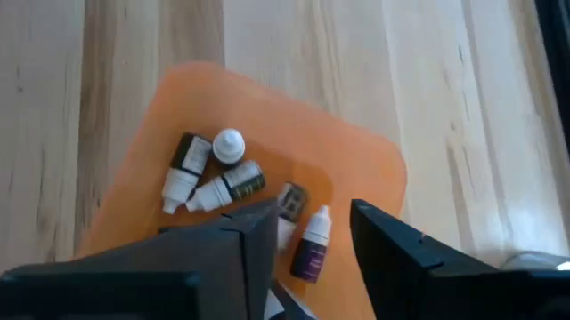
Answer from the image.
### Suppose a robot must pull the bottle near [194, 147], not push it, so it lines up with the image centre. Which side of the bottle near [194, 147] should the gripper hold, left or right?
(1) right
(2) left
(1) right

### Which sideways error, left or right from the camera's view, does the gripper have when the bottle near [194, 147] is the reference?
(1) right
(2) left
(1) right

